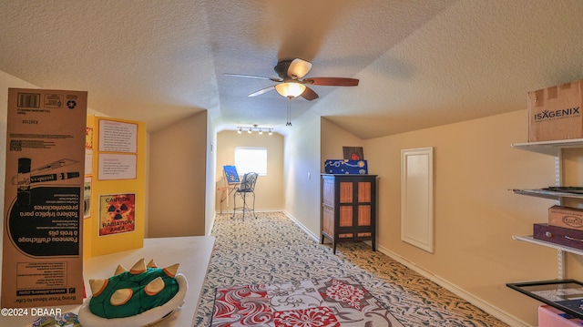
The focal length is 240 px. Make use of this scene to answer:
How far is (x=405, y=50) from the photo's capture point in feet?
6.57

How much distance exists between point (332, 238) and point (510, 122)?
8.53ft

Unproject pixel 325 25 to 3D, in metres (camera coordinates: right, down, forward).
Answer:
(0.25, -1.02, 1.78)

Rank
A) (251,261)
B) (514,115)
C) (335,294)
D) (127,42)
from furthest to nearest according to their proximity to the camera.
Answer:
(251,261)
(335,294)
(514,115)
(127,42)

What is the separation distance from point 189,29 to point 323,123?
2.92 meters

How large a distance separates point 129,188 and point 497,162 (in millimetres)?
2913

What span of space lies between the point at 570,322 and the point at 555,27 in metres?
1.75

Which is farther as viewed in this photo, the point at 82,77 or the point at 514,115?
the point at 514,115

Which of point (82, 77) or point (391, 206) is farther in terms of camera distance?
point (391, 206)

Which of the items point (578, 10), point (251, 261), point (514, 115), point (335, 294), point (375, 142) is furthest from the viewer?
point (375, 142)

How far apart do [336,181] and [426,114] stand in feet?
5.25

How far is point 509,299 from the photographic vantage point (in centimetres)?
210

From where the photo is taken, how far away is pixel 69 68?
60.6 inches

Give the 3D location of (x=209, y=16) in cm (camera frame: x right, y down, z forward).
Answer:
(-56, -100, 165)

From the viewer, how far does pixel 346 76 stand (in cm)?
277

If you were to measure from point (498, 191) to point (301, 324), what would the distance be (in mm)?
2148

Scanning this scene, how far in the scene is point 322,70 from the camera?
2615 mm

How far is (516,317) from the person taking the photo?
2.05 meters

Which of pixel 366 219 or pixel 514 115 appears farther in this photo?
pixel 366 219

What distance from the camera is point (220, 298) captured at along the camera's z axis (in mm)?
2477

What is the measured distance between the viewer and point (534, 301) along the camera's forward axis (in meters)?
1.92

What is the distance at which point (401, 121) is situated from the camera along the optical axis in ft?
10.3

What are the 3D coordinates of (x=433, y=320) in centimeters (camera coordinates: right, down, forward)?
(125, 138, 214)
